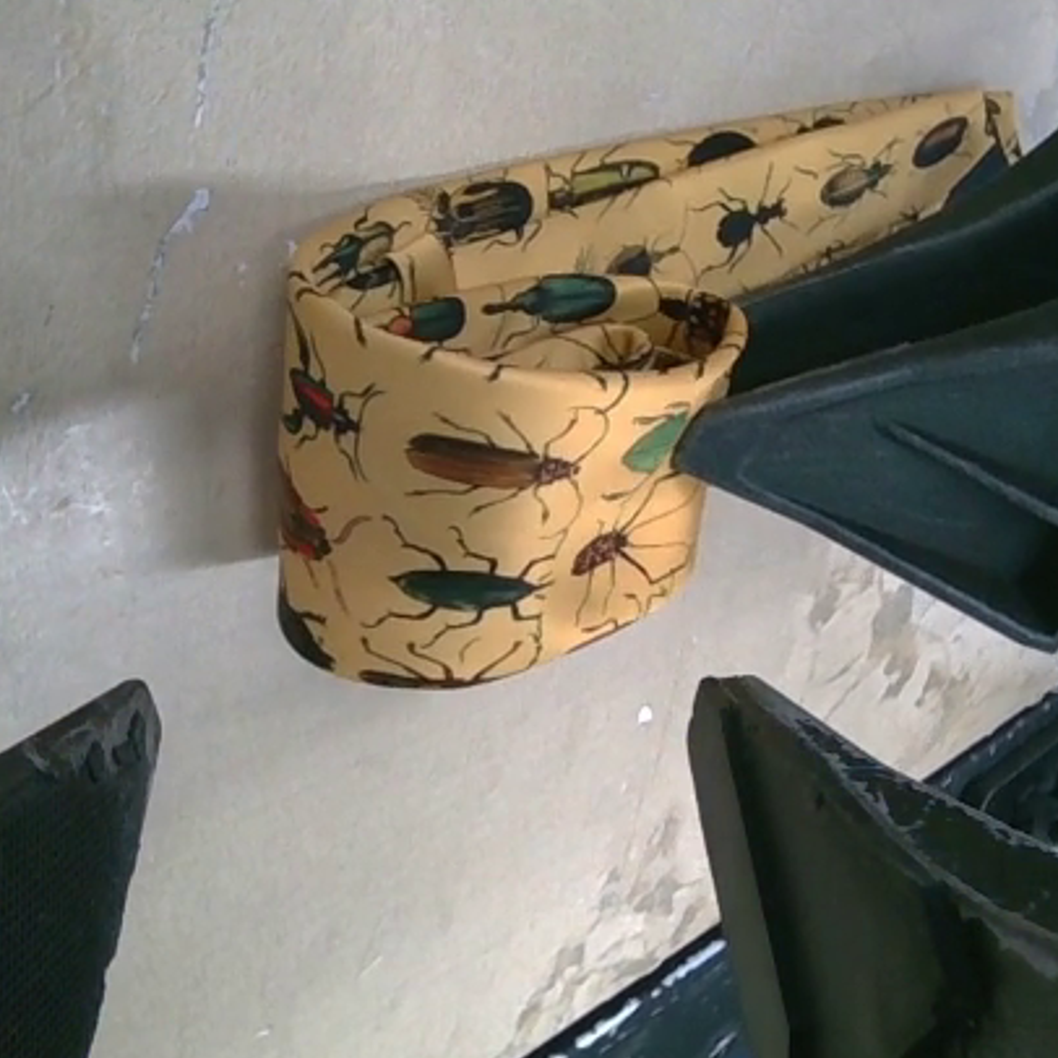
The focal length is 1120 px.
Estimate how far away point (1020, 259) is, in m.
0.222
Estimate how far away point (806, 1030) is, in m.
0.110
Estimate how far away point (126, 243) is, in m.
0.178
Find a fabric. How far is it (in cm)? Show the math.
Location: (514, 306)
Edges: (606, 147), (686, 580)
Size in the image = sqrt((686 - 606)^2 + (580 - 147)^2) = 440 px
Physical size ≈ 9.1 cm
Depth = focal length * physical size / size in the image = 1120 * 9.1 / 440 = 23.2 cm
